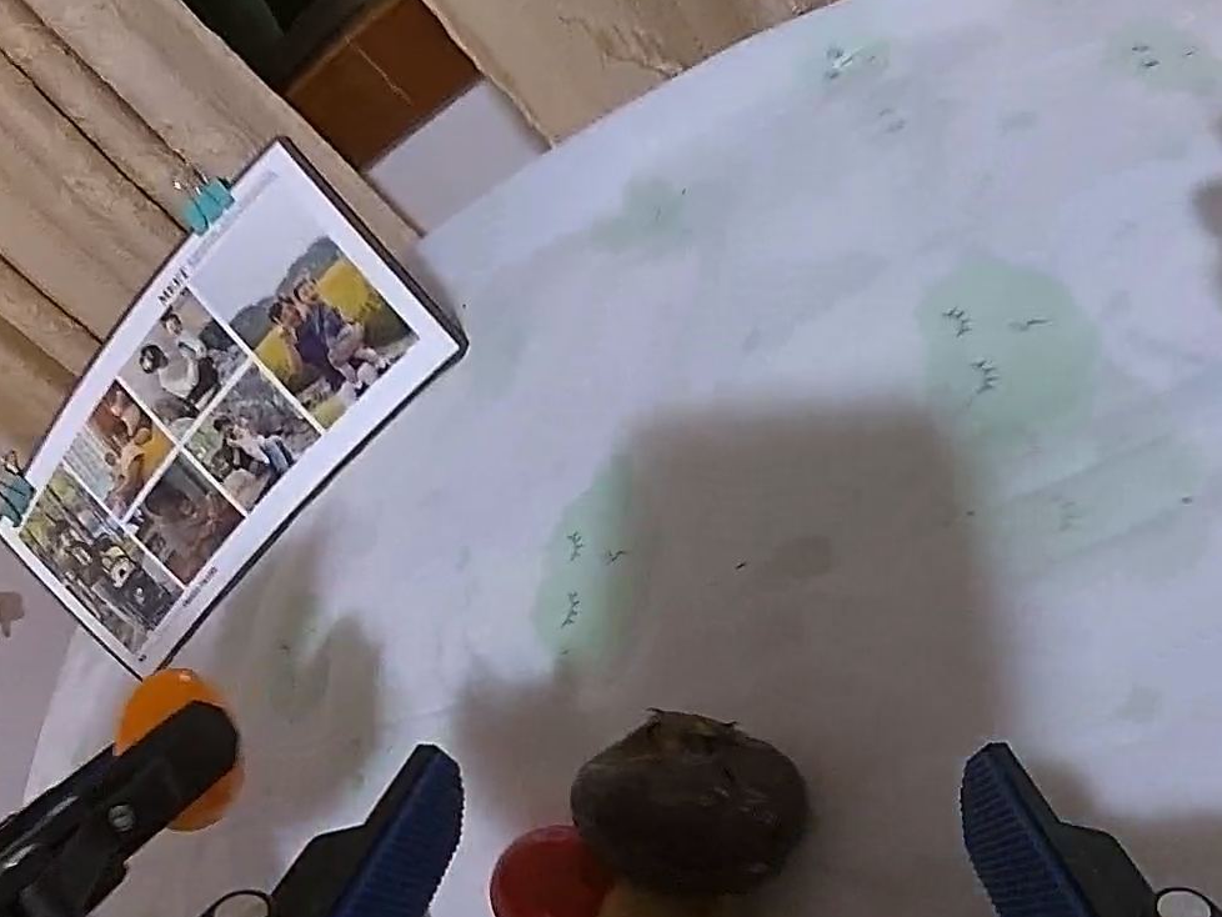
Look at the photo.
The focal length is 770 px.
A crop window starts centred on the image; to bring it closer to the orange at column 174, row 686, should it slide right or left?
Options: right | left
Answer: left
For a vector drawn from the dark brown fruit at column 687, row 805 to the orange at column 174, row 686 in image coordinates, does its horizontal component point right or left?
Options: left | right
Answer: left
